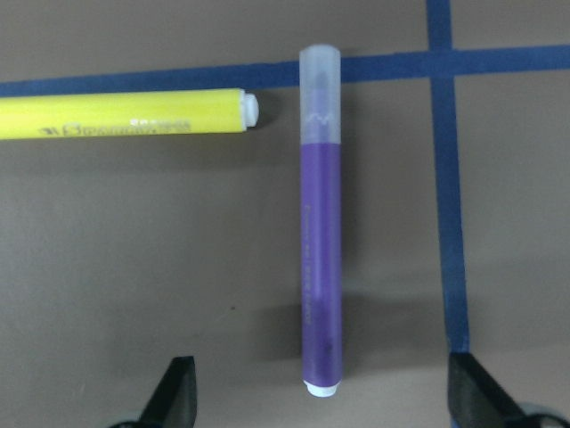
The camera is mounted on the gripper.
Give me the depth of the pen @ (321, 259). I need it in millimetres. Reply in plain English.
The distance between the lens and the pen @ (321, 259) is 157 millimetres.
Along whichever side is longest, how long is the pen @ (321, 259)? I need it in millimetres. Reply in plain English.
The true length of the pen @ (321, 259), not its pixel size, is 135 millimetres.
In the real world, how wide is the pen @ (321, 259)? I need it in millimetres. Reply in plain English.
For the pen @ (321, 259), the width is 15 millimetres.
